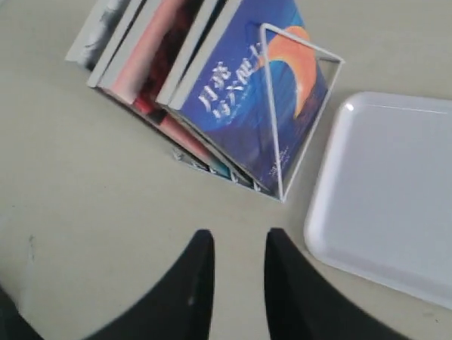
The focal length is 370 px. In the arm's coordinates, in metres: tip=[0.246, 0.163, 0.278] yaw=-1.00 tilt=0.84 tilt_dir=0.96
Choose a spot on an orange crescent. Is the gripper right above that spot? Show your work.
Orange crescent: at (304, 64)
Going straight down, the gripper lands at: (347, 301)
Offset right in the picture ~ -0.010 m
Offset up in the picture ~ 0.218 m
Picture right, in the arm's axes = (cos(yaw), sin(yaw)) = (cos(-1.00), sin(-1.00)) = (0.540, -0.841)
Picture up, in the arm's axes = (-sin(yaw), cos(yaw)) = (0.841, 0.540)
Move = offset right * picture right + offset up * picture up = -0.010 * (0.540, -0.841) + 0.218 * (0.841, 0.540) = (0.178, 0.126) m
Goal = tip + move = (0.246, 0.163) + (0.178, 0.126) = (0.424, 0.289) m
Distance to move = sqrt(0.178**2 + 0.126**2) = 0.218 m
Lined up (within 0.02 m)? 0.218 >= 0.02, so no
